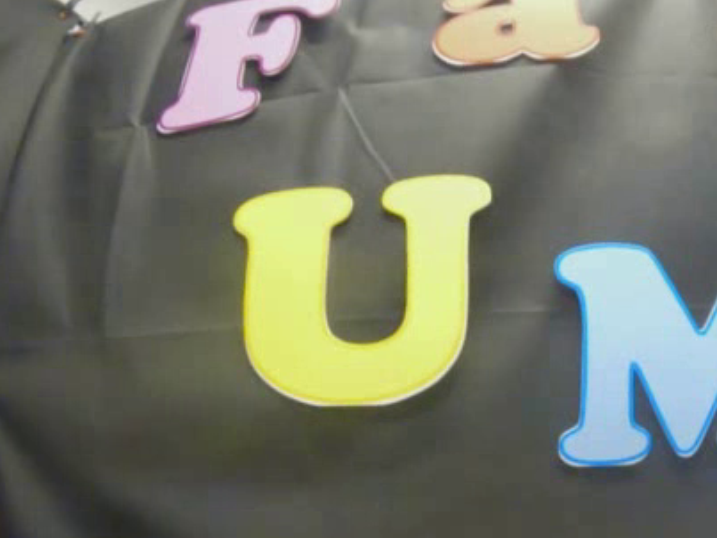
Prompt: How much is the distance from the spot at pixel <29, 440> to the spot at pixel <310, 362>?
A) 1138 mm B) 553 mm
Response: B

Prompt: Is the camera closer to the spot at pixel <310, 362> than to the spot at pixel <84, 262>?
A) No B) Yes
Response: B

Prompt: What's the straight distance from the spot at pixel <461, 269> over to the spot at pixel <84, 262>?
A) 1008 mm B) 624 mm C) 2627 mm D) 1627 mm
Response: B

